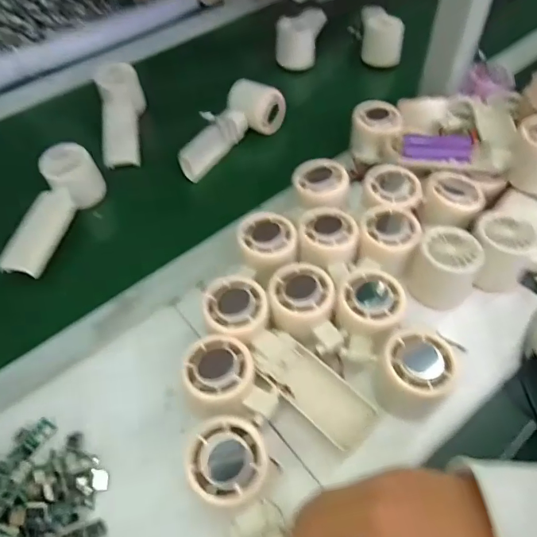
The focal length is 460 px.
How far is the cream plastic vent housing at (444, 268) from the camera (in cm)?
42.7
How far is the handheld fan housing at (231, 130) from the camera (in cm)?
58.4
